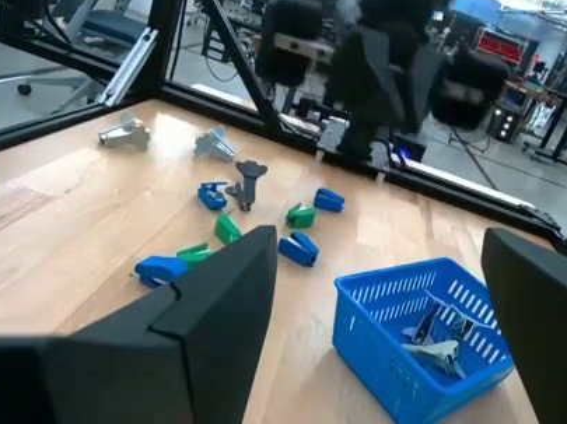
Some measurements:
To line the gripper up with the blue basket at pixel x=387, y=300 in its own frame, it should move 2.7 centimeters to the right and 18.3 centimeters down.
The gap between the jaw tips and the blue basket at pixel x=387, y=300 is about 29.4 centimeters.
